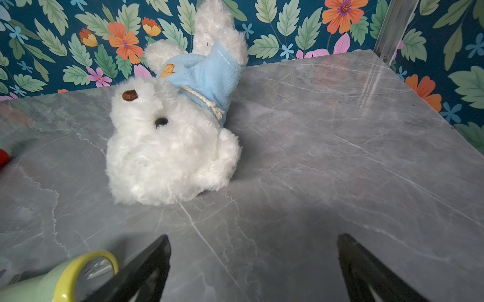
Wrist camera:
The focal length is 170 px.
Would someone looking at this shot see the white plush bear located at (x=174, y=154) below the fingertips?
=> No.
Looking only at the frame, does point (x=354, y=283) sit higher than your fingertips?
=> No.
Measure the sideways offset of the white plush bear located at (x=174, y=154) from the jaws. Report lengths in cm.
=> Best guess: 6.6 cm left.
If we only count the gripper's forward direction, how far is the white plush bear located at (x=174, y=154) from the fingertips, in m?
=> Roughly 0.065 m ahead of the tips.
